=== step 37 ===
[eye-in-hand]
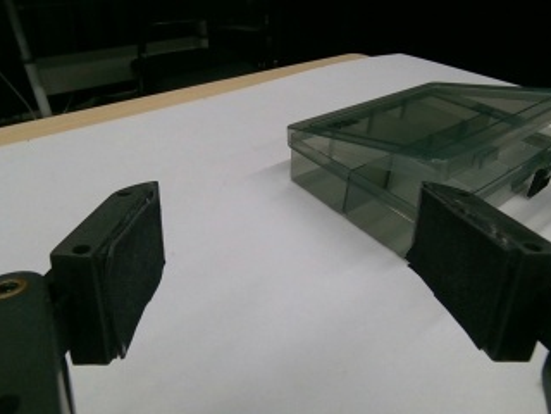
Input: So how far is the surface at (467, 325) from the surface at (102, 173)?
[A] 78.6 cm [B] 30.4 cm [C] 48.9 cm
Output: [B] 30.4 cm
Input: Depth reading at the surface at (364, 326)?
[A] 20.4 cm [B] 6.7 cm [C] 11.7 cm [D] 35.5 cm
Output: [A] 20.4 cm
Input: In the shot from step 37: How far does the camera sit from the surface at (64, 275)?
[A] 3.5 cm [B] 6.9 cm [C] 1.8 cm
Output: [B] 6.9 cm
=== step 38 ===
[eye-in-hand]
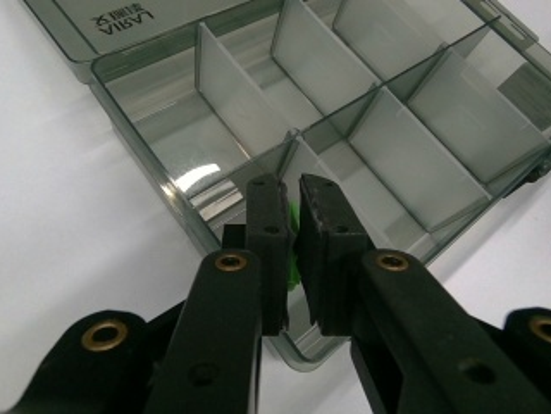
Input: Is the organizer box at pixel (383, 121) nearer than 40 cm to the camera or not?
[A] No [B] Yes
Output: [B] Yes
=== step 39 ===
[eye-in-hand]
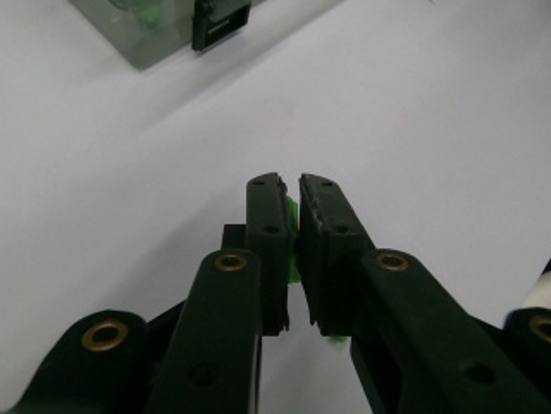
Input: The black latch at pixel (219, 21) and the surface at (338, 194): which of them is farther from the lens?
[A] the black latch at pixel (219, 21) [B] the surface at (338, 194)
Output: [A] the black latch at pixel (219, 21)
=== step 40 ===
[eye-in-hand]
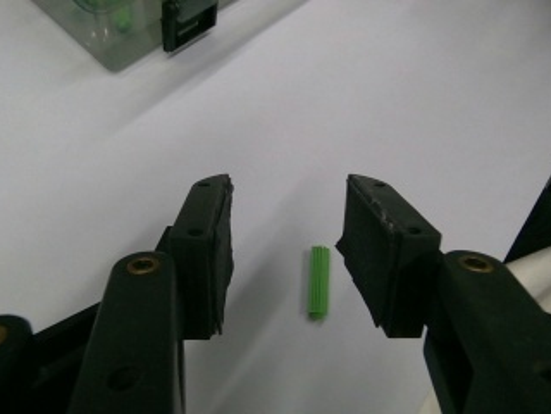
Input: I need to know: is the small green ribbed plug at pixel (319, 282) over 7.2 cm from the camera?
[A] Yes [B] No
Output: [A] Yes
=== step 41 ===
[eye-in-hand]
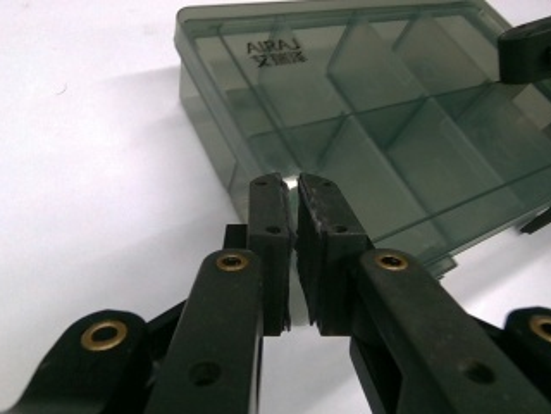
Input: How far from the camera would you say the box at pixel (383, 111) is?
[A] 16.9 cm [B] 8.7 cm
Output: [A] 16.9 cm
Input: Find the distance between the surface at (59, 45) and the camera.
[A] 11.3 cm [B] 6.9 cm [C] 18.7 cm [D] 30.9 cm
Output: [C] 18.7 cm
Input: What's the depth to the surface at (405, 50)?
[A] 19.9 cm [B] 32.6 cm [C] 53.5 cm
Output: [A] 19.9 cm
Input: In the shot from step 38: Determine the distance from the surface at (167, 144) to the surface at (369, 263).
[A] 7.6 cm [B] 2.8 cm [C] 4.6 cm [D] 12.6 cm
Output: [D] 12.6 cm
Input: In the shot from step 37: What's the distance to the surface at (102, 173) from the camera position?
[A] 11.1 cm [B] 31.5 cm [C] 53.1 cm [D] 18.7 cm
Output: [B] 31.5 cm
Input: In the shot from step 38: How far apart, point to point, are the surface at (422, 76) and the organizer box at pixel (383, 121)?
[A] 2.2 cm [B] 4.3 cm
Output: [B] 4.3 cm
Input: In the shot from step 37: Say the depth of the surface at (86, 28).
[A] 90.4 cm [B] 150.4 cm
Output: [B] 150.4 cm
